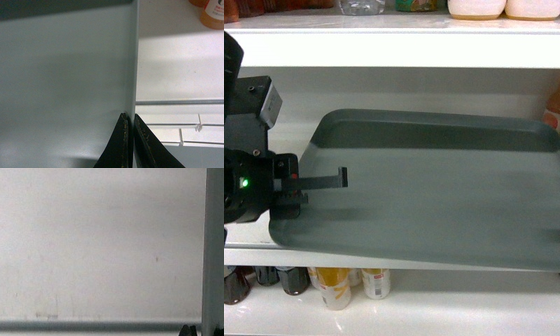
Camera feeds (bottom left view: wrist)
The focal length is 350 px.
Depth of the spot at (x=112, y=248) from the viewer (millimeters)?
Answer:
248 millimeters
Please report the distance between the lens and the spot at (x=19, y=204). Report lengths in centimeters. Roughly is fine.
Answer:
27 centimeters
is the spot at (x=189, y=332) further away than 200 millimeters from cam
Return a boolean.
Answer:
False
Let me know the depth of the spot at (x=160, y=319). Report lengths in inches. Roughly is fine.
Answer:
9 inches
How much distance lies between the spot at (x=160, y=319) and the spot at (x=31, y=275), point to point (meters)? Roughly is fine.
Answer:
0.09 meters
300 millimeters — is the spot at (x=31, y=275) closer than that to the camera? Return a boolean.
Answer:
True
